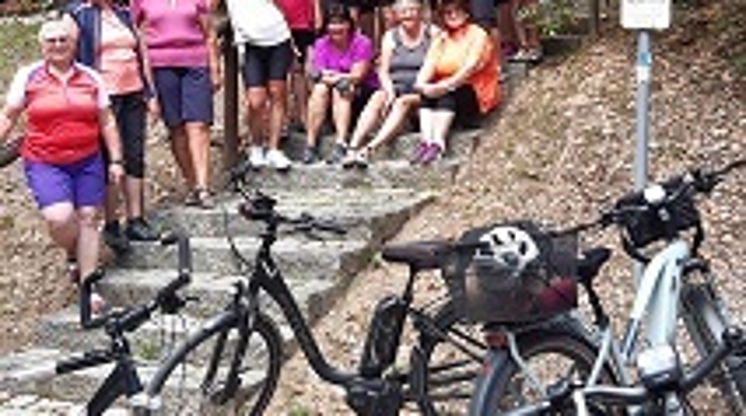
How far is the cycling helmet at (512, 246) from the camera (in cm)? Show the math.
Endpoints: (476, 250), (540, 250)
Physical size ≈ 21.1 cm
Apparent size = 540 - 476 = 64 px
Focal length ≈ 1440 px
Depth = focal length · physical size / apparent size = 1440 · 21.1 / 64 = 474.8 cm
